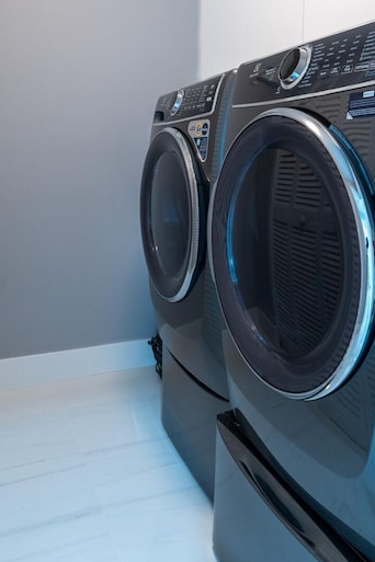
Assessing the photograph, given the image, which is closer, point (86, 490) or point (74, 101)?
point (86, 490)

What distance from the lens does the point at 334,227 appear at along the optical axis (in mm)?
859

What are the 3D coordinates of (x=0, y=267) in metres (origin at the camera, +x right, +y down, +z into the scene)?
(-0.87, -0.08, 2.46)

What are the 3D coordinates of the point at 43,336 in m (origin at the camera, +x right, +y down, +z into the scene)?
(-0.70, 0.25, 2.61)

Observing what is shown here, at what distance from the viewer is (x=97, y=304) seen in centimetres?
267

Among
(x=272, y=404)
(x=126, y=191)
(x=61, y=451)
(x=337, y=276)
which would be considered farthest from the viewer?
(x=126, y=191)

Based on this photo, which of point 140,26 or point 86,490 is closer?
point 86,490

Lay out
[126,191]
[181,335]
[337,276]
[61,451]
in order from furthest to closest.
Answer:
[126,191] → [61,451] → [181,335] → [337,276]

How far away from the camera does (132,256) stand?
2.67m

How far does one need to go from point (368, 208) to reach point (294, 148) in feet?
0.81

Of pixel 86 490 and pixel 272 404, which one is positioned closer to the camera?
pixel 272 404

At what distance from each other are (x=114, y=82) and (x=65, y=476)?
1740 mm

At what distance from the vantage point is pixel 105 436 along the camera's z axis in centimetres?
220

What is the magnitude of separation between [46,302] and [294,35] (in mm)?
1696

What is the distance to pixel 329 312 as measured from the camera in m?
0.91

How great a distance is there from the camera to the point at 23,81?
2.30m

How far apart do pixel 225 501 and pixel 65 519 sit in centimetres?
60

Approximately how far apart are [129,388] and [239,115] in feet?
5.69

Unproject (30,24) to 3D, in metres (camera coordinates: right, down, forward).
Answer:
(-0.73, -1.20, 2.24)

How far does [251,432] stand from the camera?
133 centimetres

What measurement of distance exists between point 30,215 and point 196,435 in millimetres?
1308

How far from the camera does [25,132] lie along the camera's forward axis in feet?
7.72

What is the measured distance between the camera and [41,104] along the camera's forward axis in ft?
7.70
